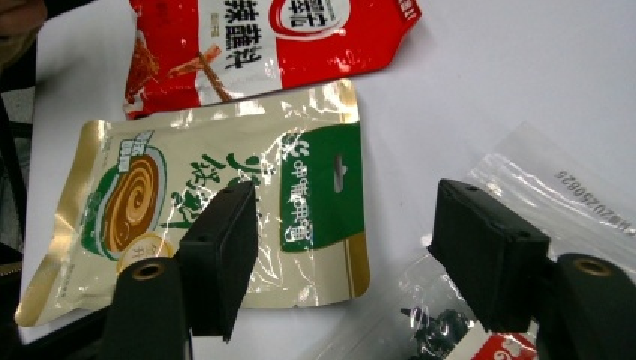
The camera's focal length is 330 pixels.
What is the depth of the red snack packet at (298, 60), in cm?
23.3
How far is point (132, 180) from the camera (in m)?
0.194
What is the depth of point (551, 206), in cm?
15.5
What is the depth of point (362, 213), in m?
0.149
